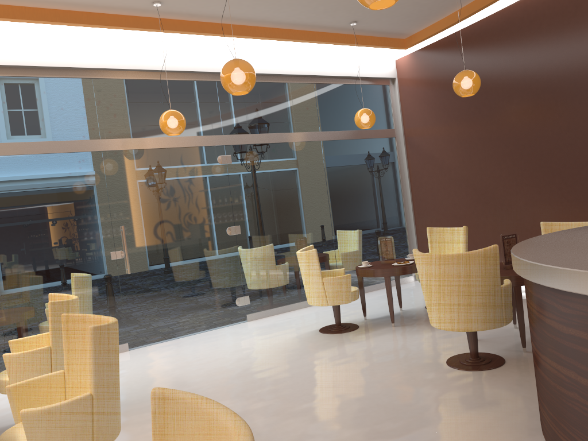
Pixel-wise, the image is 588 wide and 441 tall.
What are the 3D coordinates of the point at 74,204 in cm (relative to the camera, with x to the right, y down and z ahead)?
(-262, -19, 609)

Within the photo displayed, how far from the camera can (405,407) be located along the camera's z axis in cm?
360

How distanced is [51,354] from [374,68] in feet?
21.6

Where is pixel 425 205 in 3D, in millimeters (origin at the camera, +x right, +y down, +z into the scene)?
(2192, -254, 8507)

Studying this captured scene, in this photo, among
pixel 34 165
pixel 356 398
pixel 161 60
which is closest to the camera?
pixel 356 398

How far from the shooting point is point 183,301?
6715mm

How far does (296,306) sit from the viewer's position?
7.57m

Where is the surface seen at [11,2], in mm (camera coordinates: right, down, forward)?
(-2941, -2277, 5306)

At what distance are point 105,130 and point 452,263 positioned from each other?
14.8ft

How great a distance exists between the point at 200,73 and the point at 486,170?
4279 mm

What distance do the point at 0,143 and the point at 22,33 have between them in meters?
1.29

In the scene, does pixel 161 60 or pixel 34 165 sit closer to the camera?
pixel 34 165

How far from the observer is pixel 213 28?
654 cm

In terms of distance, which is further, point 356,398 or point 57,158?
point 57,158

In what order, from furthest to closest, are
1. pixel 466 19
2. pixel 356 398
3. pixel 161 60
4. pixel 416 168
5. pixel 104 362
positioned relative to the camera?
pixel 416 168
pixel 466 19
pixel 161 60
pixel 356 398
pixel 104 362

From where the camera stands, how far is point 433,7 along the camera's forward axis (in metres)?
7.00

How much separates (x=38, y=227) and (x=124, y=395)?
2.42m

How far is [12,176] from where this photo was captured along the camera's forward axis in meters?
5.78

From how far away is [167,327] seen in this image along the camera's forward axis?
659cm

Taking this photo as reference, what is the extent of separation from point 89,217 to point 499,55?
5776mm

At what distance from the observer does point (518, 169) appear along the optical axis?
22.6 ft

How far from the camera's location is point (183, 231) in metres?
6.76

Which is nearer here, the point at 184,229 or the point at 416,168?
the point at 184,229
